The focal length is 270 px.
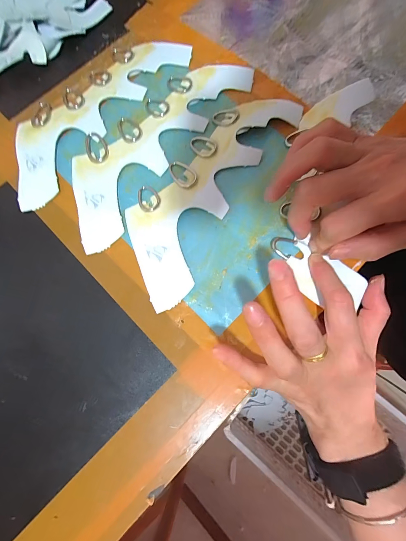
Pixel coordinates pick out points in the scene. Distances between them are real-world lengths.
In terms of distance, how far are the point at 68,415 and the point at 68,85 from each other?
32.2 cm

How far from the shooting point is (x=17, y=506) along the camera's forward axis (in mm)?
200

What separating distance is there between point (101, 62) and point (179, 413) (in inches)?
14.13

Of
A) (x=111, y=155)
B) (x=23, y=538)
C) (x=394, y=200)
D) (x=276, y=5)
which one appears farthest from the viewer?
(x=276, y=5)

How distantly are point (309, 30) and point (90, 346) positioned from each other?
38.4 centimetres

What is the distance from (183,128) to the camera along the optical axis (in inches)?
10.58

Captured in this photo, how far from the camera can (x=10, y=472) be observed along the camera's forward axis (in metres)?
0.20

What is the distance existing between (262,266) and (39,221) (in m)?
0.21

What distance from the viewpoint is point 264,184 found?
10.05 inches

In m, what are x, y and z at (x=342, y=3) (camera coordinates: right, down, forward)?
(0.150, -0.287, 0.291)

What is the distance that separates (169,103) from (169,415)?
0.29 meters

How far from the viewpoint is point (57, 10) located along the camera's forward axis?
11.81 inches

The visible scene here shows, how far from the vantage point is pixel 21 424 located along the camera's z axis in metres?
0.21

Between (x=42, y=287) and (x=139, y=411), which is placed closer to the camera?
(x=139, y=411)

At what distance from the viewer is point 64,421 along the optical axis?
0.691ft

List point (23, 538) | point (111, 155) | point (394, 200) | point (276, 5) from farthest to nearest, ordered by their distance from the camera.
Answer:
point (276, 5) > point (111, 155) > point (23, 538) > point (394, 200)

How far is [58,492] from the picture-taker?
0.20 metres

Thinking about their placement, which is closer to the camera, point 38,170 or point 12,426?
point 12,426

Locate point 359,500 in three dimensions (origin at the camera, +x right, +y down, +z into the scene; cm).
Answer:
(11.5, 16.9, 19.8)

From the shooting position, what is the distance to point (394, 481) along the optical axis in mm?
200

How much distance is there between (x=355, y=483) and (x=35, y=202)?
1.173 feet

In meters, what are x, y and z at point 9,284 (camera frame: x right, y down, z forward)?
(-0.174, 0.013, 0.244)

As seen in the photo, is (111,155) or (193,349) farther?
(111,155)
